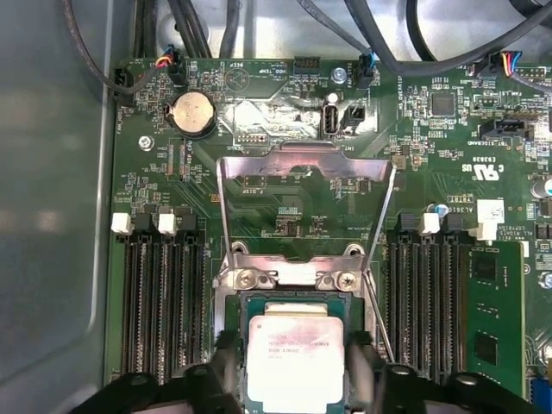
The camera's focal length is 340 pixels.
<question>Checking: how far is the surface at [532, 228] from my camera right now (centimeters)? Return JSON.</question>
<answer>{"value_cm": 16.4}</answer>
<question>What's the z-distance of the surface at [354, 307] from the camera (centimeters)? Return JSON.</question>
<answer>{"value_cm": 15.9}</answer>
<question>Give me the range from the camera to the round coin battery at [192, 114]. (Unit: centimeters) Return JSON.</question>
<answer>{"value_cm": 16.3}</answer>
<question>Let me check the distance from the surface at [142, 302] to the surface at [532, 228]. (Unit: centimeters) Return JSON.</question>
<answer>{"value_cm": 19.0}</answer>
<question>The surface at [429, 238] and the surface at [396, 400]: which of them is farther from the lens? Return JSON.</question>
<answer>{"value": "surface at [429, 238]"}</answer>
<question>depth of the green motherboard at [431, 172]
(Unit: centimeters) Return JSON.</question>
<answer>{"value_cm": 16.6}</answer>
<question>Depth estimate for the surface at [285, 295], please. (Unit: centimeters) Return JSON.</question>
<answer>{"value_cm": 15.8}</answer>
